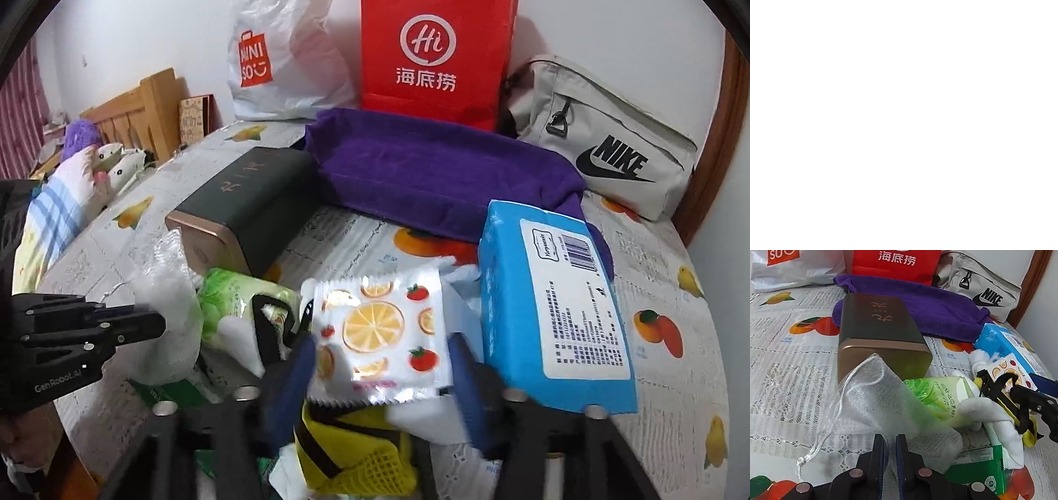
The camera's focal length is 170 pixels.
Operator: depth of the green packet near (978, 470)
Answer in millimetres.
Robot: 137 mm
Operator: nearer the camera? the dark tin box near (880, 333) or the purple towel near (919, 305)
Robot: the dark tin box
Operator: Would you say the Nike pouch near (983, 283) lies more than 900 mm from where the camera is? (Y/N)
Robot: N
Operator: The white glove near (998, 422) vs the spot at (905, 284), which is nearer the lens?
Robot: the white glove near (998, 422)
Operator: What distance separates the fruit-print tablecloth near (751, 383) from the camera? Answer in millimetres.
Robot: 133 mm
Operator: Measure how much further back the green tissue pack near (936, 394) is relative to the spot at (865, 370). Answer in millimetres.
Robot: 24 mm
